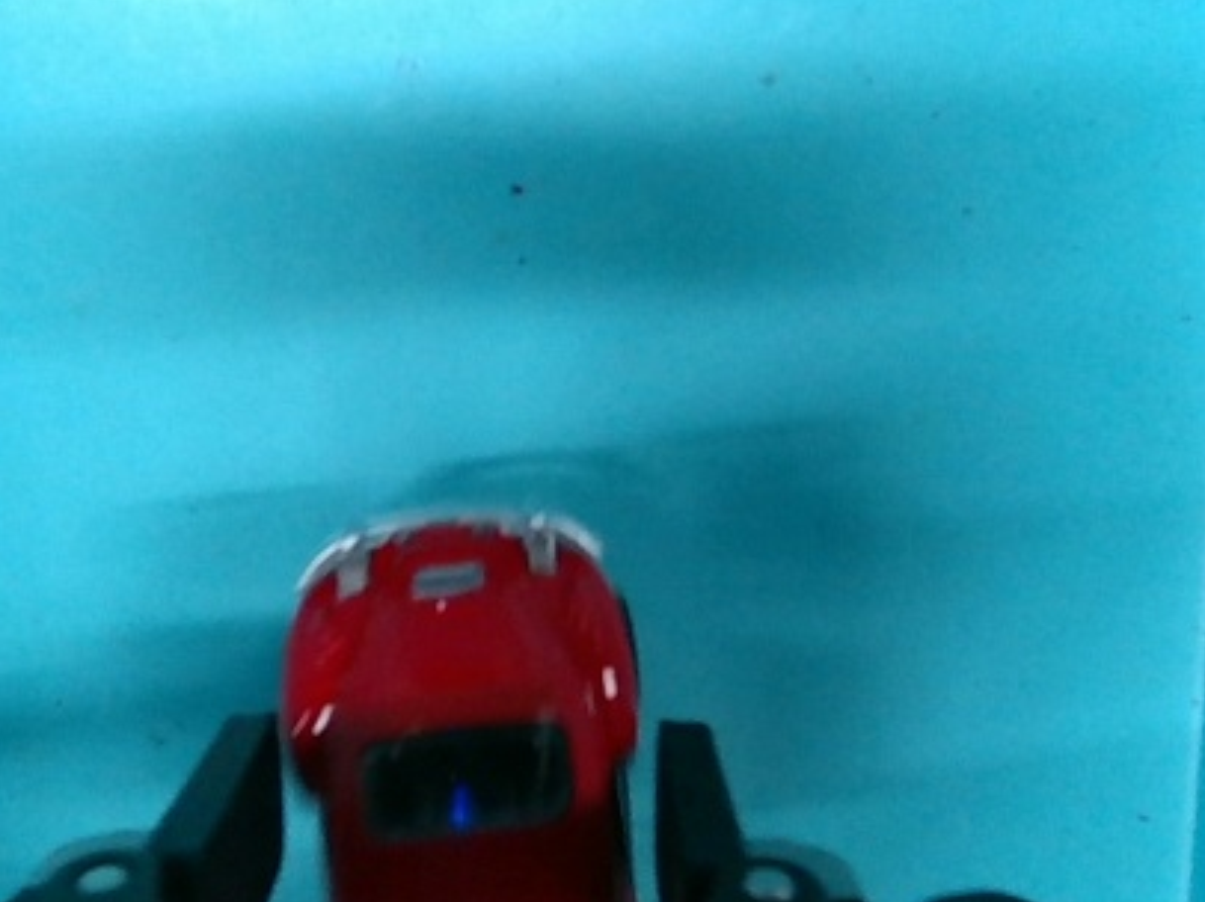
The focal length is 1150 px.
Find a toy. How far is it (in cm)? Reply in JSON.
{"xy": [464, 689], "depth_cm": 14.2}
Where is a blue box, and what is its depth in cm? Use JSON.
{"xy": [488, 185], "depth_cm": 16.5}
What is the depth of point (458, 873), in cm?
14.3
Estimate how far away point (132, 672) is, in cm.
18.1
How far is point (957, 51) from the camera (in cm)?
16.4
